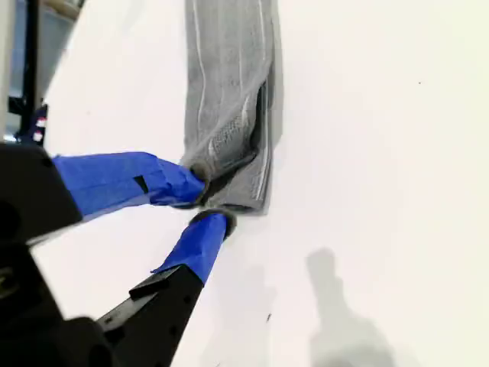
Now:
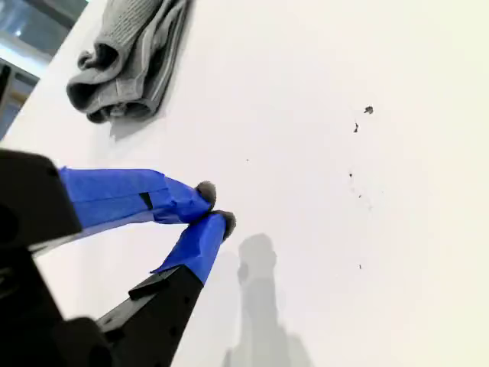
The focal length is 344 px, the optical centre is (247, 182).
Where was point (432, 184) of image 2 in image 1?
out of view
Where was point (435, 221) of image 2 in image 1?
out of view
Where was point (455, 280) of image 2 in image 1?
out of view
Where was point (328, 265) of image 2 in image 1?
out of view
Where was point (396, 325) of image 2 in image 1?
out of view
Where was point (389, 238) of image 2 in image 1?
out of view
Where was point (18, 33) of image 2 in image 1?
out of view
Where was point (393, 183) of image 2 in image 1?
out of view
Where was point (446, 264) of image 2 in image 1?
out of view
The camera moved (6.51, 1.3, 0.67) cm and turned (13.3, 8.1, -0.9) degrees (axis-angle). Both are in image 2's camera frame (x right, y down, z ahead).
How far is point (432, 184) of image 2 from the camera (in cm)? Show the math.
Same point in image 1: out of view, so can't triangulate
Estimated depth ≈ 11.6 cm
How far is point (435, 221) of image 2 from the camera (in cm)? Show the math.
Same point in image 1: out of view, so can't triangulate
Estimated depth ≈ 11.1 cm
